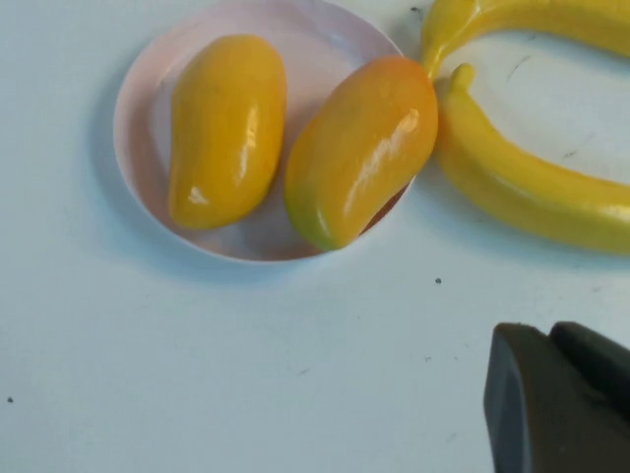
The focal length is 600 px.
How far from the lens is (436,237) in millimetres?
356

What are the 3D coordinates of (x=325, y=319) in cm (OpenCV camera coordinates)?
(0.8, 4.0, 34.0)

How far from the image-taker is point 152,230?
1.175ft

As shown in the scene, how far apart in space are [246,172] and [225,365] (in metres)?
0.107

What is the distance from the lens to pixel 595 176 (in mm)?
372

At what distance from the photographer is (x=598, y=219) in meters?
0.326

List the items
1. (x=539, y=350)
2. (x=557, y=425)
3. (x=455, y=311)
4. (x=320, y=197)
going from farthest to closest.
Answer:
1. (x=455, y=311)
2. (x=320, y=197)
3. (x=539, y=350)
4. (x=557, y=425)

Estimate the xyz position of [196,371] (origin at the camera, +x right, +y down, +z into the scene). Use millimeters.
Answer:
(-64, 67, 331)

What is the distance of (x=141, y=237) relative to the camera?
35.6 cm

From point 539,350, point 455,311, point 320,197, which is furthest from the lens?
point 455,311

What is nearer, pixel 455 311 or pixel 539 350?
pixel 539 350

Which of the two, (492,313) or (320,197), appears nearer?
(320,197)

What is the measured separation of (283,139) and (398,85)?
8.7 cm

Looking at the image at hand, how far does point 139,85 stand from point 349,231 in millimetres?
170

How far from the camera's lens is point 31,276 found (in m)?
0.348

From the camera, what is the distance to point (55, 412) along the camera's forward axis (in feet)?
1.060

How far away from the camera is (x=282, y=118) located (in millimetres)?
340

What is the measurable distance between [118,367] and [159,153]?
0.132 metres

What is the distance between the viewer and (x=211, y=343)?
0.336m

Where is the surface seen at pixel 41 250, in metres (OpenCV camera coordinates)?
(-0.158, 0.001, 0.354)

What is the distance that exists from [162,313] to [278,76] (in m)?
0.151

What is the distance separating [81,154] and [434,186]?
0.722 feet

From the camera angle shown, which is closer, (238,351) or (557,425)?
(557,425)
